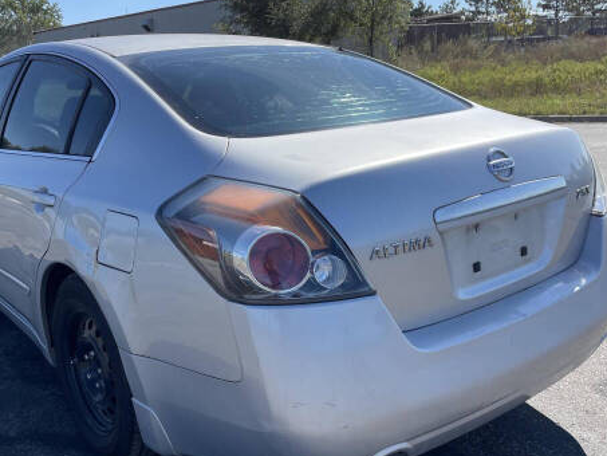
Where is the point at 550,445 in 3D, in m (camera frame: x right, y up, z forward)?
(0.96, -0.85, 2.81)

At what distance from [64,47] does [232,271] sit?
1.82m

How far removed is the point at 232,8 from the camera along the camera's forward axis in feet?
106

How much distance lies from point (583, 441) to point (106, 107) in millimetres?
2267

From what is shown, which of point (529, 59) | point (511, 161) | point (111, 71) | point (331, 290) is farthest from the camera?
point (529, 59)

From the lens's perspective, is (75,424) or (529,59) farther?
(529,59)

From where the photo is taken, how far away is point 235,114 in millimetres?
2505

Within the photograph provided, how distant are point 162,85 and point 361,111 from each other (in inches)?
29.6

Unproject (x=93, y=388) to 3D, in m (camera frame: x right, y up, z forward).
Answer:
(-0.85, -0.65, 2.81)

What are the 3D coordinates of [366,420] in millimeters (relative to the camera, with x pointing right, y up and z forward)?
(167, -513, 1892)

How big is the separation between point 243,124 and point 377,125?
0.48 meters

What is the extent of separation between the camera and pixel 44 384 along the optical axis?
3.43m

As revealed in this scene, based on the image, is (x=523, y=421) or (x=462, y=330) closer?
(x=462, y=330)

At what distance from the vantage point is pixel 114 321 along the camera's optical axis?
7.58ft

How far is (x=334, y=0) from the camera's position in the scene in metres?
30.4

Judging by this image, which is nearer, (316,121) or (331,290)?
(331,290)

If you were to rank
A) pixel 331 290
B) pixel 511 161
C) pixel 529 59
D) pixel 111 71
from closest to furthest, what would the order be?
pixel 331 290 → pixel 511 161 → pixel 111 71 → pixel 529 59

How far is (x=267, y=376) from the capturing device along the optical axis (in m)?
1.86

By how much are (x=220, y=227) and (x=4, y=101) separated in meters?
2.20

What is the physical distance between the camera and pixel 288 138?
233 centimetres

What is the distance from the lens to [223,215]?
1.97 m

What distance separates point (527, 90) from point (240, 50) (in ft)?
60.5

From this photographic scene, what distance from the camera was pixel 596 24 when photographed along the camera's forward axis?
148ft
